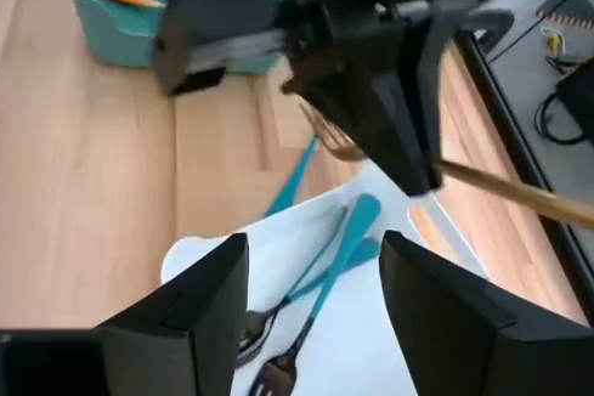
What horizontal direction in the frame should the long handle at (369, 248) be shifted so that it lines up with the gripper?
left
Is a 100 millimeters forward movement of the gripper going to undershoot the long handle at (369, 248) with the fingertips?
Yes
